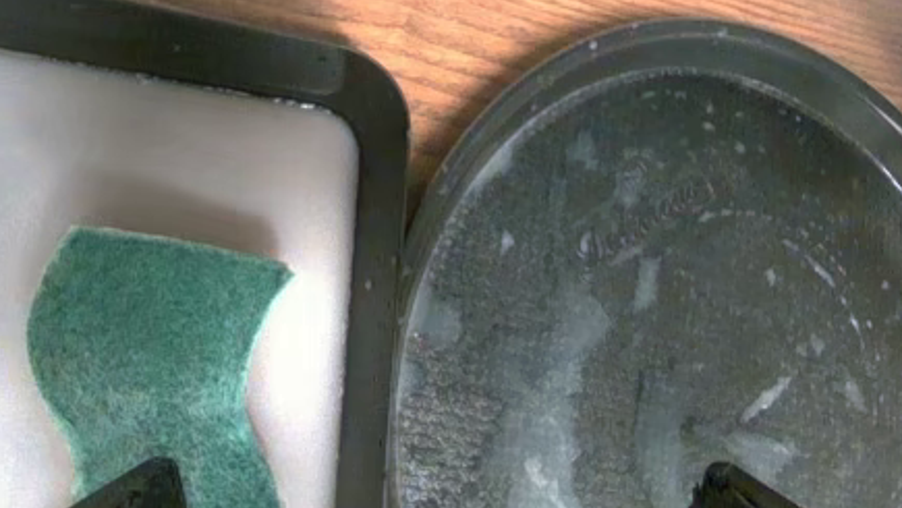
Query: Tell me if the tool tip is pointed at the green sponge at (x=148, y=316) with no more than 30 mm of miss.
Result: Nope.
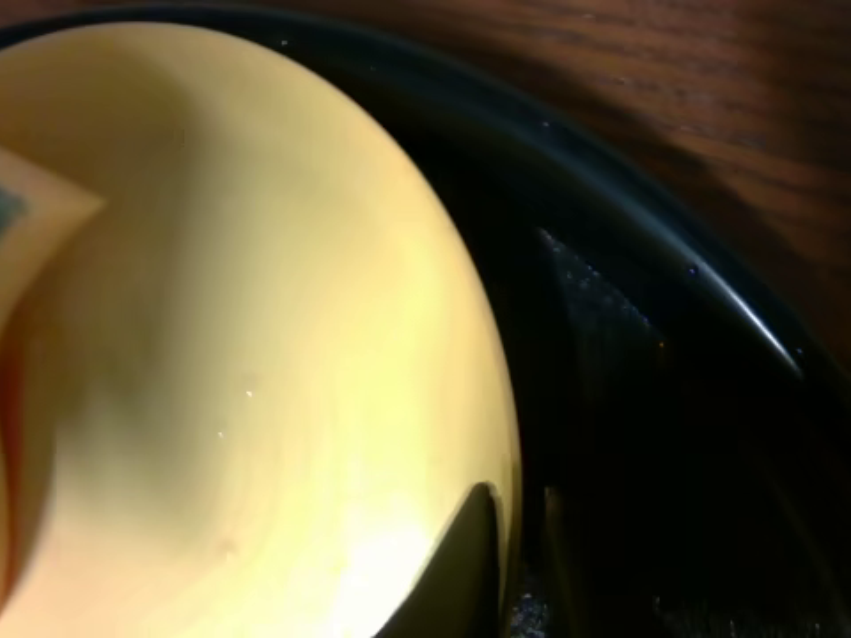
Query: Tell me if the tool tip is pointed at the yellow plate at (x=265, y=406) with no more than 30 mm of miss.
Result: Nope.
